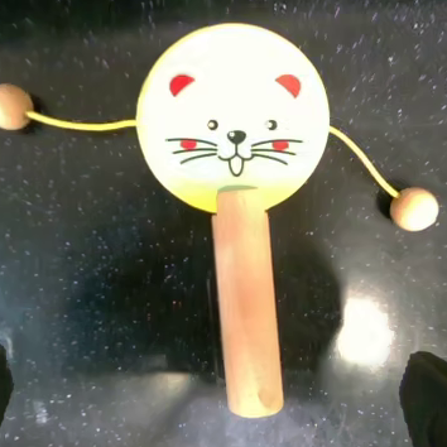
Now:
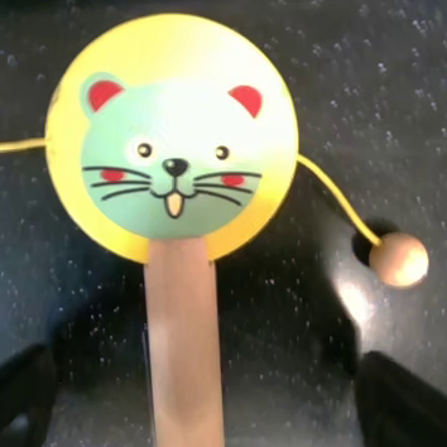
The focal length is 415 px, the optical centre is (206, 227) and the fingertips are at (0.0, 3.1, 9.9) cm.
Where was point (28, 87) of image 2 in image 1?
[116, 83]
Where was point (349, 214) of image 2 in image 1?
[372, 174]
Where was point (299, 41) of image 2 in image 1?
[326, 42]
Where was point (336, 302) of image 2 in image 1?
[365, 249]
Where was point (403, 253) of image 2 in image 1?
[418, 201]
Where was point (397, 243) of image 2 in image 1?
[413, 194]
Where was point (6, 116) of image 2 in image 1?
[100, 106]
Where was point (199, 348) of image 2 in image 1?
[258, 274]
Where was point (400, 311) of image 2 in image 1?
[418, 256]
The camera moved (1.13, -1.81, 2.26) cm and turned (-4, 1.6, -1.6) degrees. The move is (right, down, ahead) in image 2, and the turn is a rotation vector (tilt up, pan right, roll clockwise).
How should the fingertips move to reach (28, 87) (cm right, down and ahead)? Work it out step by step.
Same point in image 1: (116, 83)
Lens distortion: small
Corrected for the turn = (116, 83) rotated by (4, -1.6, 1.6) degrees = (106, 46)
Disparity in x = 106 − 28 = 78 px
Pixels from centre = 106 − 206 = -100 px
Depth = (focal length × move right − pixels from centre × move ahead) ÷ disparity = (415 × 1.13 − (-100) × 2.26) ÷ 78 = (468.95 − (-226)) ÷ 78 = 694.95 ÷ 78 = 8.9 cm
Right of the camera = (x − centre x) × depth ÷ focal length = (28 − 206) × 8.9 ÷ 415 = -3.8 cm
Down from the camera = (y − centre y) × depth ÷ focal length = (87 − 227) × 8.9 ÷ 415 = -3.0 cm
Offset = (right, down, depth) − fingertips = (-3.8, -3.0, 8.9) − (0.0, 3.1, 9.9) = (-3.8, -6.1, -1.0) cm
Between the fingers? no
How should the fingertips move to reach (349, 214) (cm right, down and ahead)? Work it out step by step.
Same point in image 1: (372, 174)
Lens distortion: small
Corrected for the turn = (372, 174) rotated by (4, -1.6, 1.6) degrees = (362, 150)
Disparity in y = 150 − 214 = -64 px
Pixels from centre = 150 − 227 = -77 px
Depth = (focal length × move down − pixels from centre × move ahead) ÷ disparity = (415 × (-1.81) − (-77) × 2.26) ÷ (-64) = (-751.15 − (-174.02)) ÷ (-64) = -577.13 ÷ (-64) = 9.0 cm
Right of the camera = (x − centre x) × depth ÷ focal length = (349 − 206) × 9.0 ÷ 415 = 3.1 cm
Down from the camera = (y − centre y) × depth ÷ focal length = (214 − 227) × 9.0 ÷ 415 = -0.3 cm
Offset = (right, down, depth) − fingertips = (3.1, -0.3, 9.0) − (0.0, 3.1, 9.9) = (3.1, -3.4, -0.9) cm
Between the fingers? no
